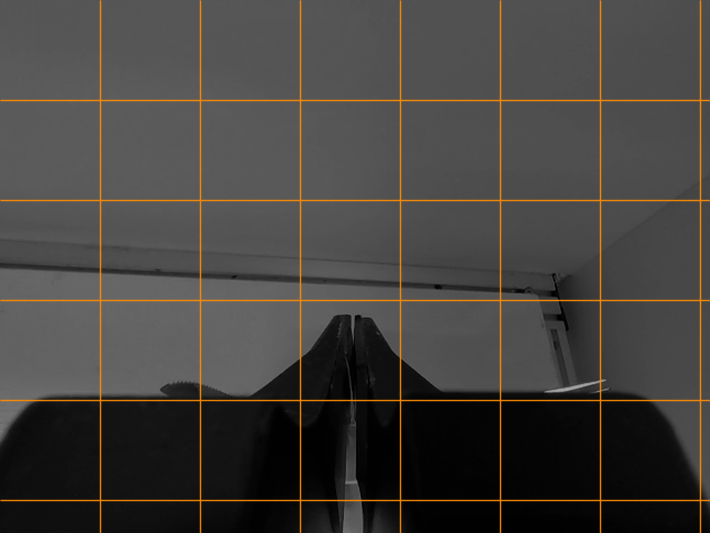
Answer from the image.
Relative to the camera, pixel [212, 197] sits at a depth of 0.369m.
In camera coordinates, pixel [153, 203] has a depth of 0.375m.
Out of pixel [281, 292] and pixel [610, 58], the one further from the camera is pixel [281, 292].
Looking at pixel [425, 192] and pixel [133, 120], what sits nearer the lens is pixel [133, 120].
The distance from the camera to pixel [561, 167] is 0.347m.
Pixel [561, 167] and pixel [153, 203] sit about 0.341m from each other.
